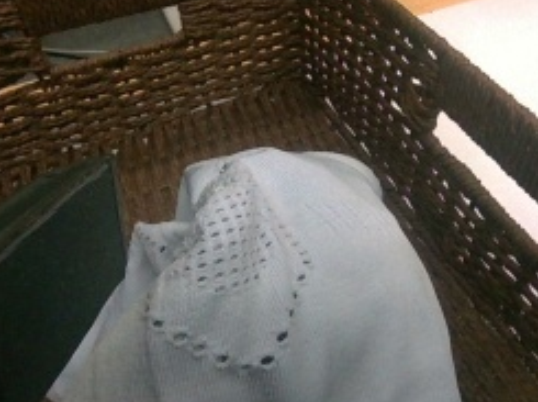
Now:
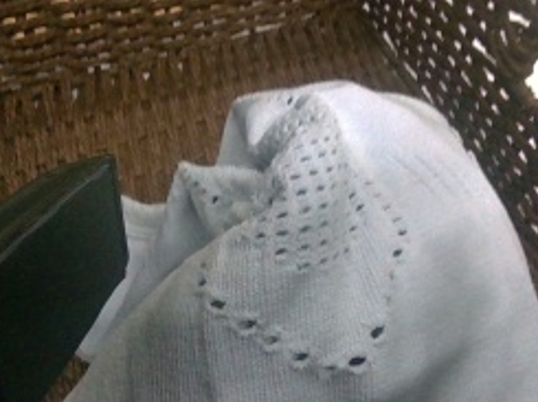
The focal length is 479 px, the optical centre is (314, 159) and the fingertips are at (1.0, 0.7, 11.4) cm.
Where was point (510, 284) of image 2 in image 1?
[404, 299]
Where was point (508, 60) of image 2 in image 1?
[415, 117]
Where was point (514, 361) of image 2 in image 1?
[413, 361]
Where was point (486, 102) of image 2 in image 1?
[407, 152]
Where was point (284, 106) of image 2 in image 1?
[217, 171]
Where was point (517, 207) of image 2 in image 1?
[444, 240]
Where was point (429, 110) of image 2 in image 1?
[354, 164]
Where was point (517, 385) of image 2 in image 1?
[417, 381]
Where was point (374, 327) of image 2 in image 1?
[279, 333]
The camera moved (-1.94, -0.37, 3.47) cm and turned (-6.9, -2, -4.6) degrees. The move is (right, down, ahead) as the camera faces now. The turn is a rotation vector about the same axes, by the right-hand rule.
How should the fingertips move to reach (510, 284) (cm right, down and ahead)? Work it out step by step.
Same point in image 1: (404, 299)
Lens distortion: small
With the camera's turn undone = (404, 299) rotated by (6.9, 2, 4.6) degrees = (410, 246)
Disparity in x = 410 − 510 = -100 px
Pixels from centre = 410 − 314 = 96 px
Depth = (focal length × move right − pixels from centre × move ahead) ÷ disparity = (479 × (-1.94) − 96 × 3.47) ÷ (-100) = (-929.26 − 333.12) ÷ (-100) = -1262.38 ÷ (-100) = 12.6 cm
Right of the camera = (x − centre x) × depth ÷ focal length = (510 − 314) × 12.6 ÷ 479 = 5.2 cm
Down from the camera = (y − centre y) × depth ÷ focal length = (284 − 159) × 12.6 ÷ 479 = 3.3 cm
From the fingertips = (right, down, depth) − fingertips = (5.2, 3.3, 12.6) − (1.0, 0.7, 11.4) = (4.2, 2.6, 1.2) cm
Would the fingertips close on that exact spot? no
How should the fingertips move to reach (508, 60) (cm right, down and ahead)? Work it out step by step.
Same point in image 1: (415, 117)
Lens distortion: small
With the camera's turn undone = (415, 117) rotated by (6.9, 2, 4.6) degrees = (440, 67)
Disparity in x = 440 − 508 = -68 px
Pixels from centre = 440 − 314 = 126 px
Depth = (focal length × move right − pixels from centre × move ahead) ÷ disparity = (479 × (-1.94) − 126 × 3.47) ÷ (-68) = (-929.26 − 437.22) ÷ (-68) = -1366.48 ÷ (-68) = 20.1 cm
Right of the camera = (x − centre x) × depth ÷ focal length = (508 − 314) × 20.1 ÷ 479 = 8.1 cm
Down from the camera = (y − centre y) × depth ÷ focal length = (60 − 159) × 20.1 ÷ 479 = -4.2 cm
From the fingertips = (right, down, depth) − fingertips = (8.1, -4.2, 20.1) − (1.0, 0.7, 11.4) = (7.1, -4.9, 8.7) cm
Would the fingertips close on that exact spot? no
